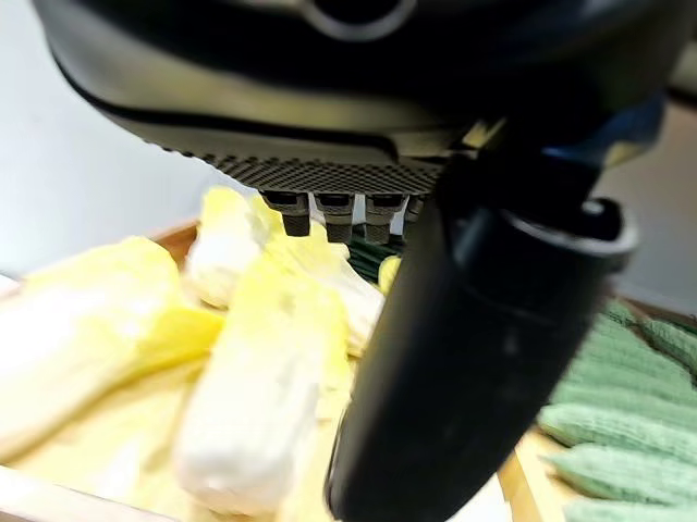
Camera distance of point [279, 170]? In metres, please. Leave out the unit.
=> 0.078
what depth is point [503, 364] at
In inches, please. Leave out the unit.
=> 1.9
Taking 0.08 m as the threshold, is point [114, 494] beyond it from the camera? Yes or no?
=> yes
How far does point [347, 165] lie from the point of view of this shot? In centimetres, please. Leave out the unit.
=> 7.1
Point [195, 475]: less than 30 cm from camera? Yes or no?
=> yes
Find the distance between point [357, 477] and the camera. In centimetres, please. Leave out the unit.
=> 6.5
